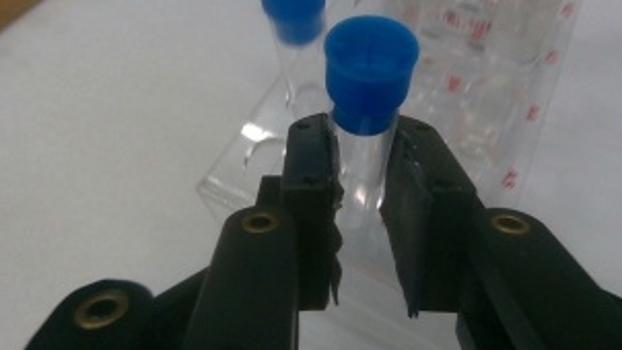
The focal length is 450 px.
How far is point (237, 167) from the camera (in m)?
0.128
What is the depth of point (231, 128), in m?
0.220
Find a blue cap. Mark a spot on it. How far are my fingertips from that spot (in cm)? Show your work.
Where the fingertips would meet: pixel (349, 155), depth ≈ 11.2 cm
Blue cap: pixel (371, 46), depth ≈ 6.3 cm
Forward = object depth − fingertip depth = 6.3 − 11.2 = -4.9 cm
Right of the fingertips ≈ -0.1 cm
Down from the fingertips ≈ -1.8 cm
Total distance = √(forward² + right² + down²) = √((-4.9)² + (-0.1)² + (-1.8)²) = 5.2 cm
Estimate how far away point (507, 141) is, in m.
0.127
